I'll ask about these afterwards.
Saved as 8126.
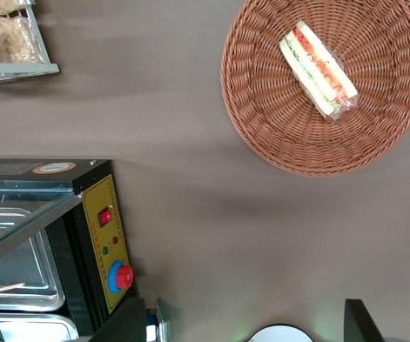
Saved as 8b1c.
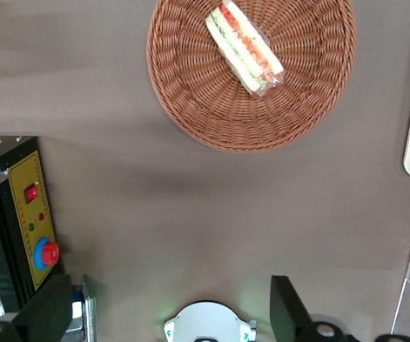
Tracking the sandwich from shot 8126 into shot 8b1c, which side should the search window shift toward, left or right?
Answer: Left.
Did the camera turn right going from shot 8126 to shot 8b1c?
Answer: Yes.
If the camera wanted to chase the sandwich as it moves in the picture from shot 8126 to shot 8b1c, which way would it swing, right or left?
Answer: Left.
